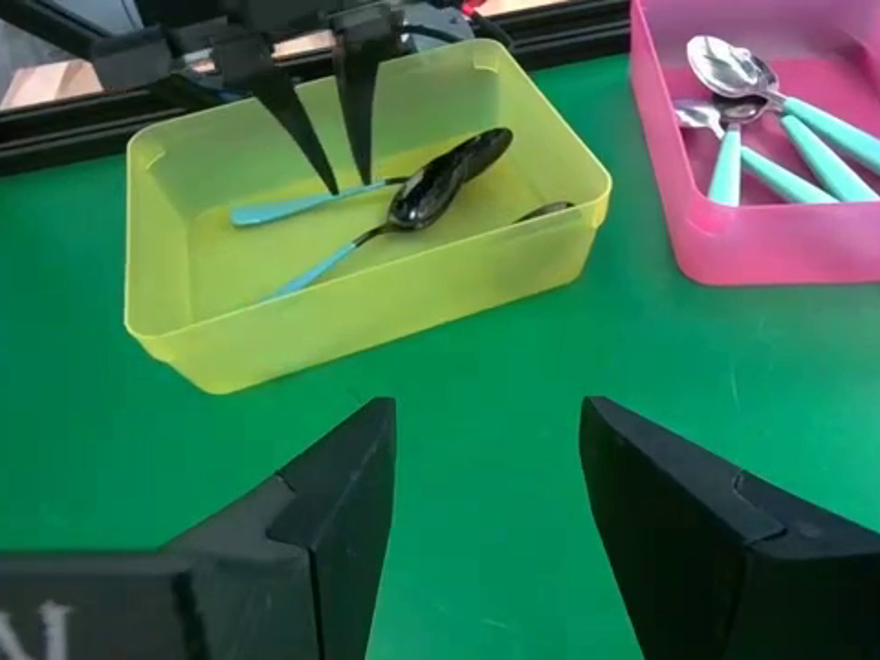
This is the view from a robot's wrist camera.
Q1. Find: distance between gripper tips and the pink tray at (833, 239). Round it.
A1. 28 centimeters

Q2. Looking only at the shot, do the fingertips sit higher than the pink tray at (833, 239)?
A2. no

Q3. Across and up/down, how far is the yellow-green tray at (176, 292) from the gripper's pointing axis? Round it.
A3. left 17 centimeters, then down 5 centimeters

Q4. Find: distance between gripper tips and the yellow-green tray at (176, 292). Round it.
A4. 30 centimeters

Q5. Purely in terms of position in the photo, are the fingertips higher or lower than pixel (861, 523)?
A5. higher

